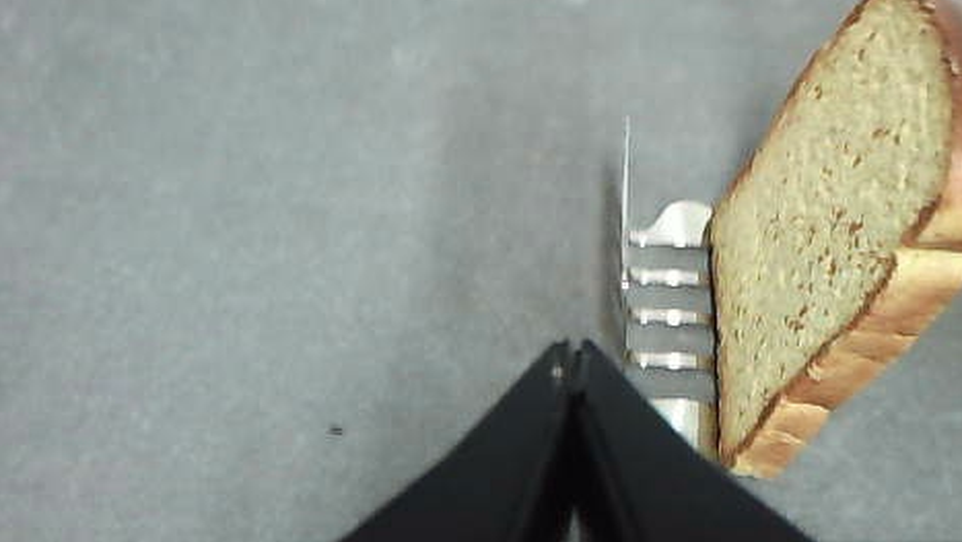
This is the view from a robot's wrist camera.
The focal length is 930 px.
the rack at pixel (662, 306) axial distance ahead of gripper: 0.195 meters
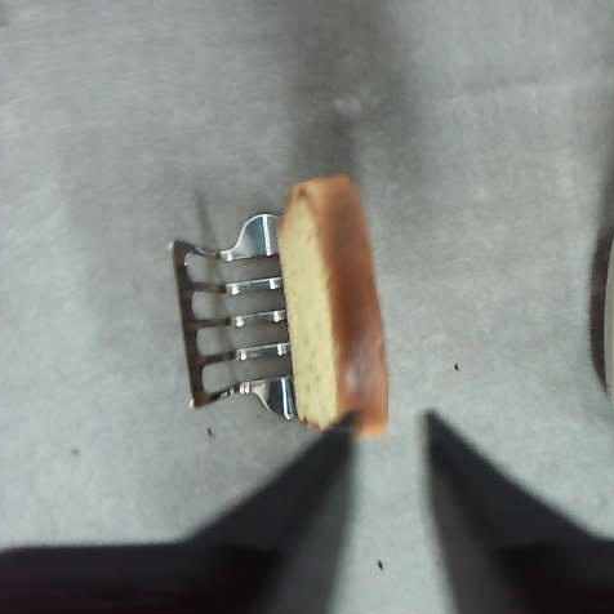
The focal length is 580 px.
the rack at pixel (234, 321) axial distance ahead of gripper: 0.202 meters
